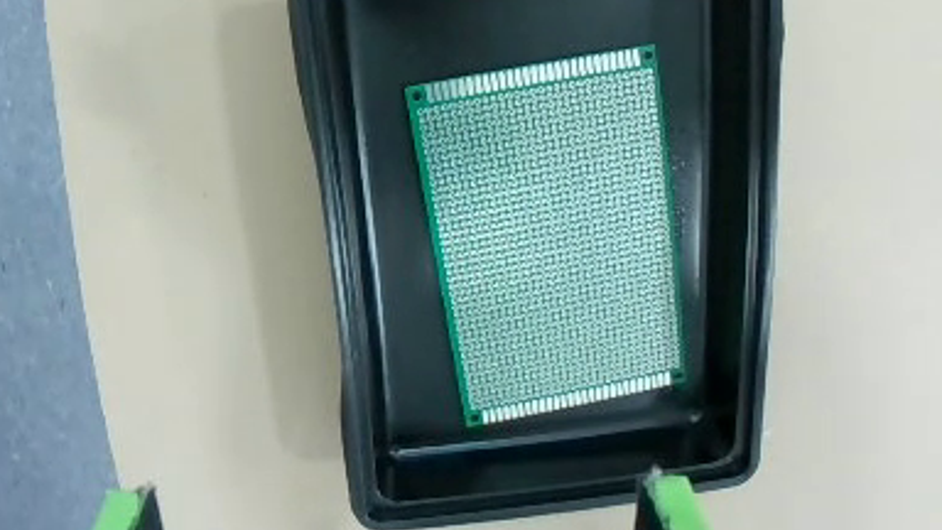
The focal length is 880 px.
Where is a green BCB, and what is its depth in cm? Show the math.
Position in the image: (548, 236)
Endpoints: (437, 258), (673, 215)
Size in pixels = √((673 - 437)² + (258 - 215)²) = 240 px
Actual size ≈ 8.0 cm
Depth = focal length × actual size / size in pixels = 880 × 8.0 / 240 = 29.3 cm
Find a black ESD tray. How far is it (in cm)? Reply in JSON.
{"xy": [342, 246], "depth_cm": 25.0}
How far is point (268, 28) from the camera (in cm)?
26.1
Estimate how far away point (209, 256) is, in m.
0.282
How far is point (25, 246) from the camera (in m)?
1.182
